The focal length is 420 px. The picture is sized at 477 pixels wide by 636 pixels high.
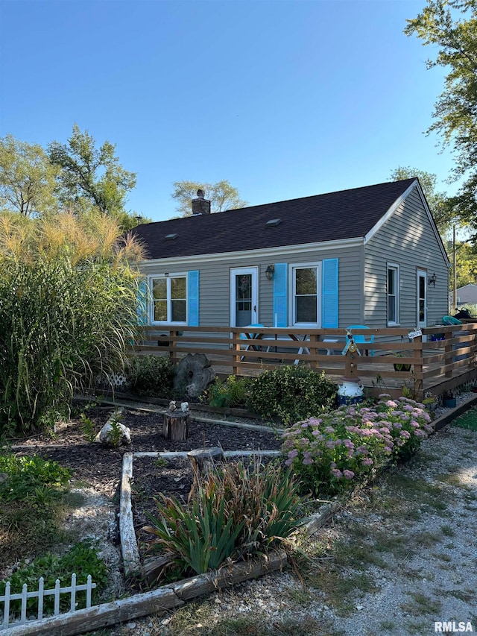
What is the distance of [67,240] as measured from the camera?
484 cm

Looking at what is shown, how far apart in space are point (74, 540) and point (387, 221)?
31.0 ft

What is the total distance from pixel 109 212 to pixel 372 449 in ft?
97.2

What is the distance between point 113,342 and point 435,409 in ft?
15.6

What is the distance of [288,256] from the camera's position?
10031 mm

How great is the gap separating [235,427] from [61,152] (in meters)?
31.9

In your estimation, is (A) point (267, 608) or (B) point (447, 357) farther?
(B) point (447, 357)

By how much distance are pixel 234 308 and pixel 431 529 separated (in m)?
8.38

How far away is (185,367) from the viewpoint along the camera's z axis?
6918mm

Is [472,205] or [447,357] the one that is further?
[472,205]

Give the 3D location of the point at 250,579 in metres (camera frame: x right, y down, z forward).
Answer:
(0.07, 1.41, 2.27)

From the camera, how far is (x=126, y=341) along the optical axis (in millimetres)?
5250

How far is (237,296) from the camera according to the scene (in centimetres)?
1104

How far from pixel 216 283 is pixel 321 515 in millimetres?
8804

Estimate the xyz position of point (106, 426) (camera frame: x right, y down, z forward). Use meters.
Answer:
(-1.37, 1.13, 4.36)

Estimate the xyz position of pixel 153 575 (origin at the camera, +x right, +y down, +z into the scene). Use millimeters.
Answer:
(-441, 1344, 2193)

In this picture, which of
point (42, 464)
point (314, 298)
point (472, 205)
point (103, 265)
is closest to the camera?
point (42, 464)

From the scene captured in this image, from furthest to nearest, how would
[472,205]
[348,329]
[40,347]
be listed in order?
[472,205] > [348,329] > [40,347]

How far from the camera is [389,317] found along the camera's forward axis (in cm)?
1054

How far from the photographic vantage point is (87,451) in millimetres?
4191

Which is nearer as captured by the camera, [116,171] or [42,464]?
[42,464]

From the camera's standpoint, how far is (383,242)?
9.91 m

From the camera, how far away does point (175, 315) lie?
12516 millimetres
